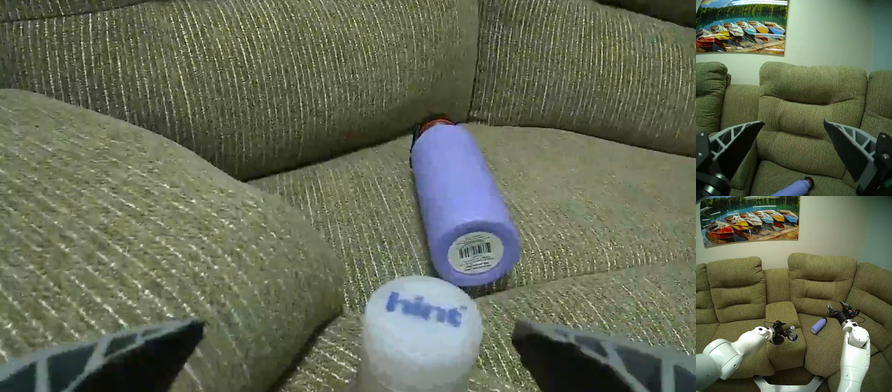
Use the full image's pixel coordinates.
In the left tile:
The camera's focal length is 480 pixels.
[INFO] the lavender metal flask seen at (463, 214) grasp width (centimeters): 7
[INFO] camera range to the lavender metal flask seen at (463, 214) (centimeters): 38
